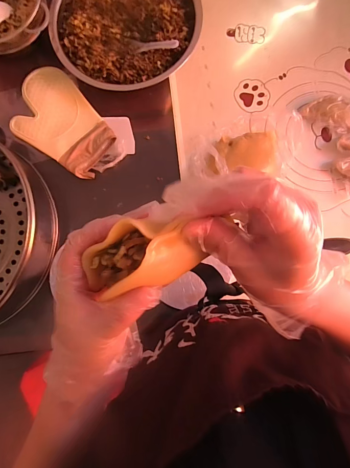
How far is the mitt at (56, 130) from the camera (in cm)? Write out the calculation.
Edges: (22, 83), (113, 144)
Real size ≈ 26.5 cm
Apparent size = √((113 − 22)² + (144 − 83)²) = 110 px
Focal length ≈ 290 px
Depth = focal length × real size / apparent size = 290 × 26.5 / 110 = 69.9 cm
